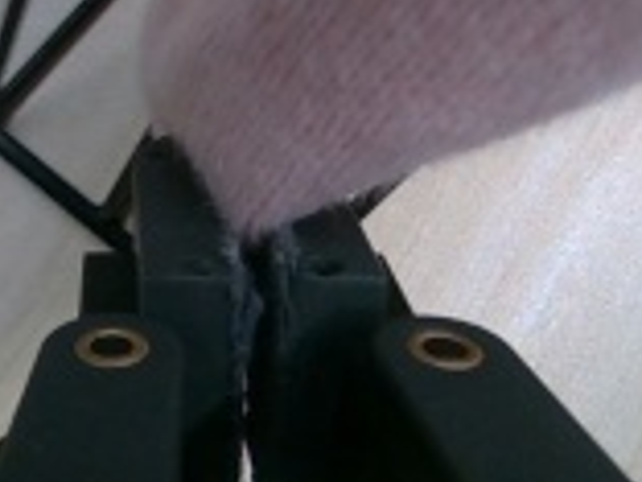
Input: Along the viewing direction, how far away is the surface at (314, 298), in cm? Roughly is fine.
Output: It's roughly 8 centimeters from the lens.
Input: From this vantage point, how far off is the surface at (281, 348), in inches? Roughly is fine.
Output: That's 3 inches.
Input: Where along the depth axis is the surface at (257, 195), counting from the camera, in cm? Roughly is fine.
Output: 9 centimeters, roughly.
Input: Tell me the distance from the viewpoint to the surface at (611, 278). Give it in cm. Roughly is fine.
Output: Close to 20 centimeters.
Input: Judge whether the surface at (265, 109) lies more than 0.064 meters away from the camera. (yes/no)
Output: yes
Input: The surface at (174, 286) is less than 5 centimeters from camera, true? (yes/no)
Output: no
